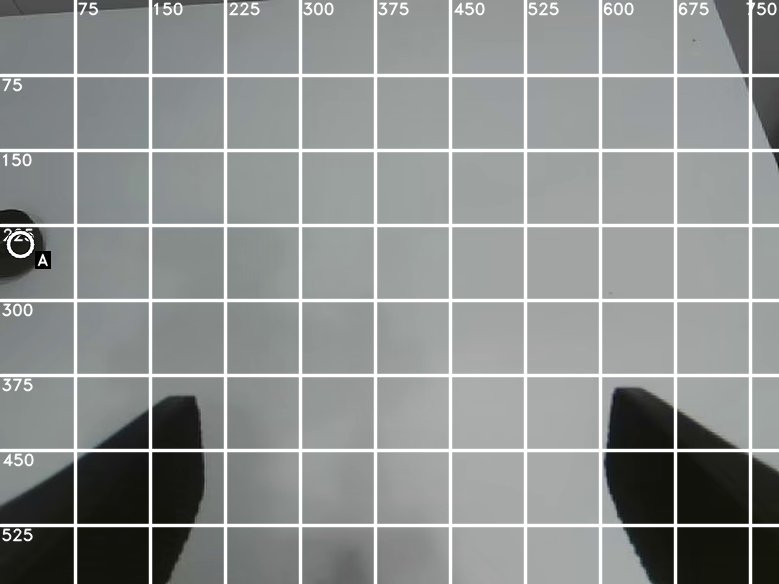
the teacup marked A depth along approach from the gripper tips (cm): 30.5
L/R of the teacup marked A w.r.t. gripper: left
